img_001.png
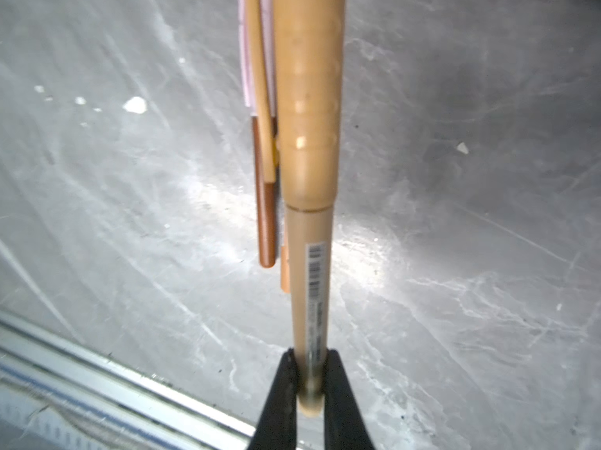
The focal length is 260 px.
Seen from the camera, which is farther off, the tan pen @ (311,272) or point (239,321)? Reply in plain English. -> Point (239,321) is the more distant one.
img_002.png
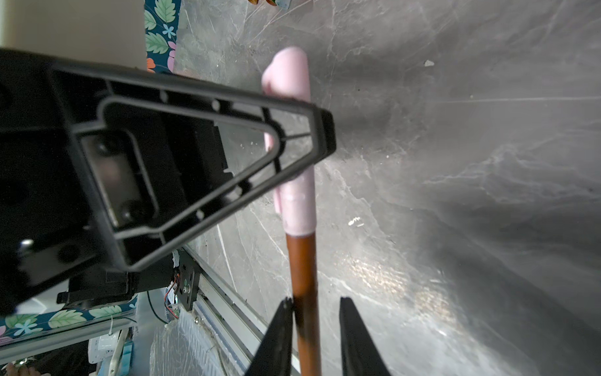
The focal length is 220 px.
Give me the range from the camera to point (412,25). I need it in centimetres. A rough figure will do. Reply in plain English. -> Depth: 15 centimeters.
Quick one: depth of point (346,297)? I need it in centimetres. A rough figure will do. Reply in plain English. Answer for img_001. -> Somewhere near 17 centimeters.
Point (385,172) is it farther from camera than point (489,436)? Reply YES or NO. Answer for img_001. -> NO
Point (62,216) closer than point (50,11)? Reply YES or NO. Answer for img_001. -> NO
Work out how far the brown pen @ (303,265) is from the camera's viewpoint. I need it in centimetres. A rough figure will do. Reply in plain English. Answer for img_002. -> Close to 8 centimeters.
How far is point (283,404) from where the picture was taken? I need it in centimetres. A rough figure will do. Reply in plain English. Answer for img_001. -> Roughly 7 centimeters from the viewpoint.
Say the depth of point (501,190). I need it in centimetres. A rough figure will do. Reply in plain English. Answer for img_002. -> It's roughly 11 centimeters from the lens.
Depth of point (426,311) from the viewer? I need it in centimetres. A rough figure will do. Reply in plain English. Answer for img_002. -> About 13 centimeters from the camera.
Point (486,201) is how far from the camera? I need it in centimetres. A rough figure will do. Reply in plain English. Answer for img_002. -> Estimated at 11 centimeters.
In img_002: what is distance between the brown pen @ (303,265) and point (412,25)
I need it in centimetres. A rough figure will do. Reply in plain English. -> Best guess: 17 centimeters.
